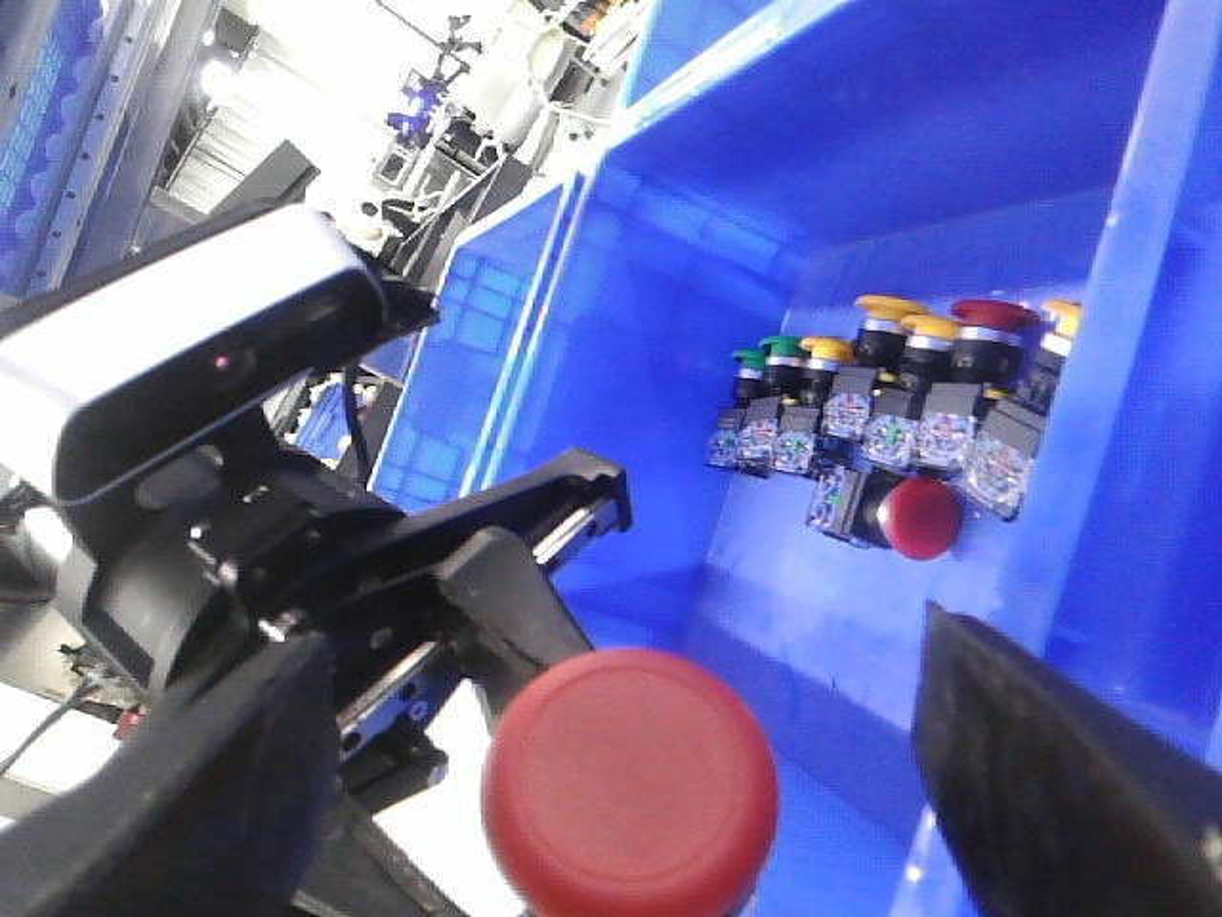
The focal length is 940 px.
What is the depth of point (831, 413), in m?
0.501
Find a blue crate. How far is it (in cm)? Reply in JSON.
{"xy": [936, 151], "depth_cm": 43.1}
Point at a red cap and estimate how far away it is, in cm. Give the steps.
Pixel: (631, 778)
Edges: (484, 783), (776, 783)
Apparent size = 776 − 484 = 292 px
True size ≈ 3.7 cm
Distance from the camera = focal length × true size ÷ apparent size = 940 × 3.7 ÷ 292 = 11.9 cm
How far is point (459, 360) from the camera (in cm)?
104.2
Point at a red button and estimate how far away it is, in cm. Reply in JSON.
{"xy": [986, 314], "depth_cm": 41.4}
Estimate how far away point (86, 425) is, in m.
0.155
